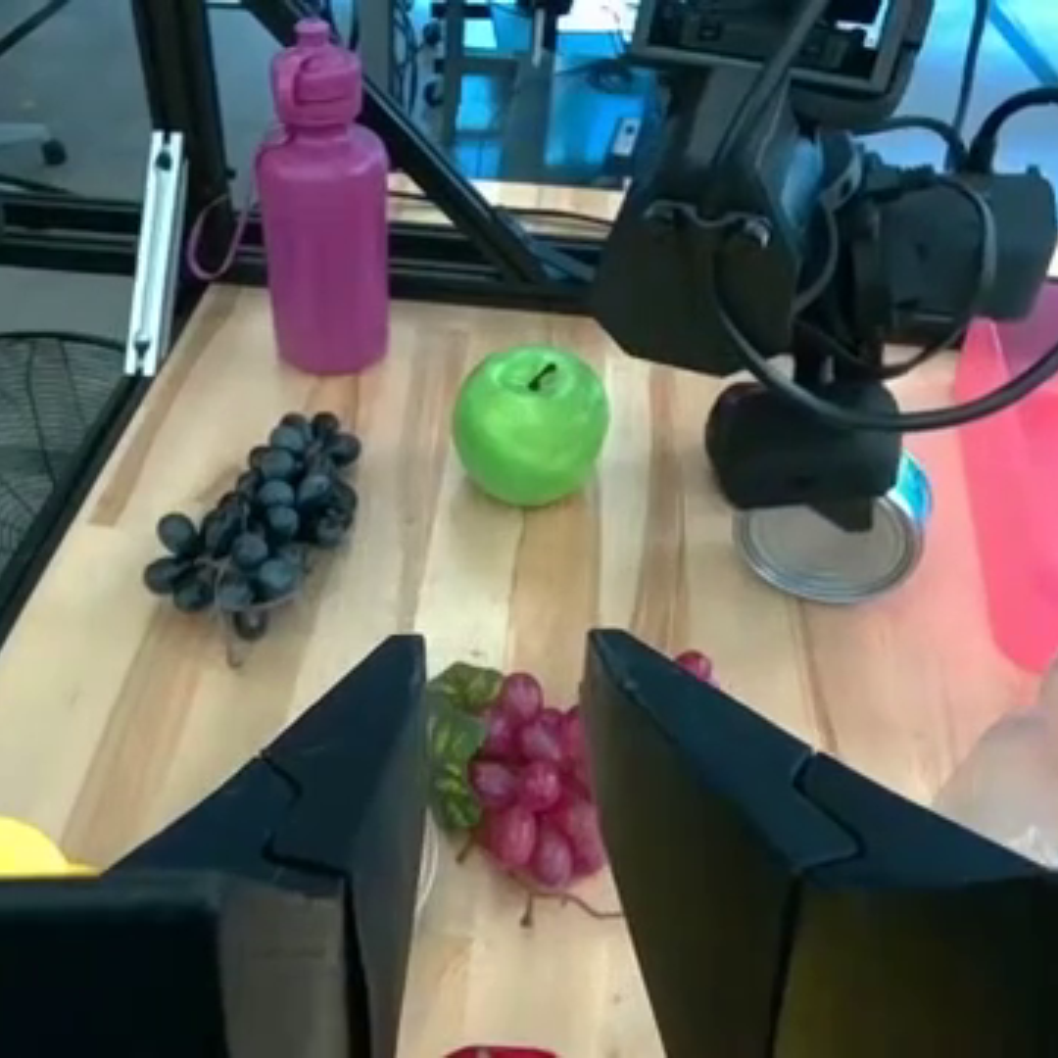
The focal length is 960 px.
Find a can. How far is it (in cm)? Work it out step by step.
Pixel: (827, 562)
Opposite edges: (756, 572), (930, 510)
Apparent span = √((930 − 756)² + (572 − 510)²) = 185 px
Real span ≈ 8.2 cm
Distance from the camera = focal length × real span ÷ apparent span = 960 × 8.2 ÷ 185 = 42.6 cm
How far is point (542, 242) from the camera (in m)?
0.640
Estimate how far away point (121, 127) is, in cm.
270.0
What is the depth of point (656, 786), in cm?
8.3
